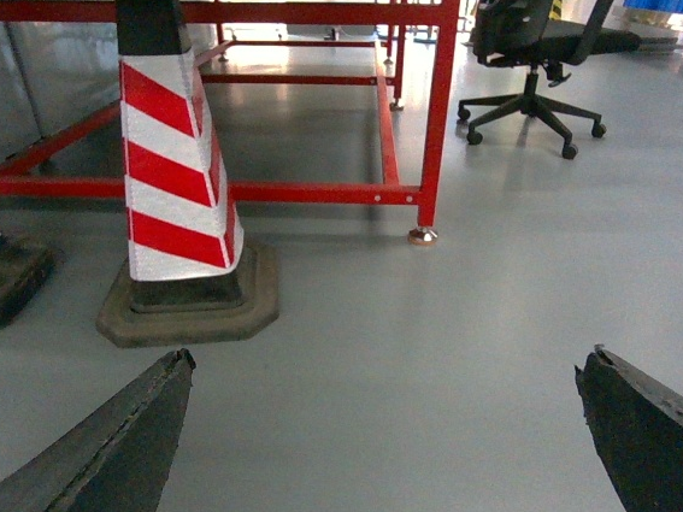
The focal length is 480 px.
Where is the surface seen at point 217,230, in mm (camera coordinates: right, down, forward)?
(-242, -49, 944)

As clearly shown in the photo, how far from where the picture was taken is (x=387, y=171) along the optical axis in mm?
1371

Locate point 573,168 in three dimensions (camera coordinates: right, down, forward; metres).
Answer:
(0.865, -0.328, 1.802)

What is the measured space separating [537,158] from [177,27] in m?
1.503

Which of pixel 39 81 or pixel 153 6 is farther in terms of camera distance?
pixel 39 81

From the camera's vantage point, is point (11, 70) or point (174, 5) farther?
point (11, 70)

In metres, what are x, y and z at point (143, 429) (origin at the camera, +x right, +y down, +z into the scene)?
(-0.034, 0.030, 0.083)

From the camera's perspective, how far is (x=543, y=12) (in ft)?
5.604

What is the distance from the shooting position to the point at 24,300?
41.62 inches

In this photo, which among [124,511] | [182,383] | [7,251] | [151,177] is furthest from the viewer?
[7,251]

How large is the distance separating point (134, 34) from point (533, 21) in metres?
1.462

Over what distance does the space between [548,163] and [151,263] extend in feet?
4.941

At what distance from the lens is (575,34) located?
173.6 centimetres

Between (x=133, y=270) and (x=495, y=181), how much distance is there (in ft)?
4.011

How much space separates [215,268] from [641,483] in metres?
0.938

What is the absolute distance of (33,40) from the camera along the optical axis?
1.664 meters

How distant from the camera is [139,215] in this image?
0.910 metres

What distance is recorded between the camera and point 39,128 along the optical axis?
1.716 m

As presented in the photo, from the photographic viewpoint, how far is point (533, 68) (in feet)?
6.597

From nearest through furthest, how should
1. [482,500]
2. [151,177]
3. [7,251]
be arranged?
[482,500] < [151,177] < [7,251]

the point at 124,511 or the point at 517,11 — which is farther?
the point at 517,11

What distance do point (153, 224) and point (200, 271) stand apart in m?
0.128

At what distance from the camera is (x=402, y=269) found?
46.97 inches
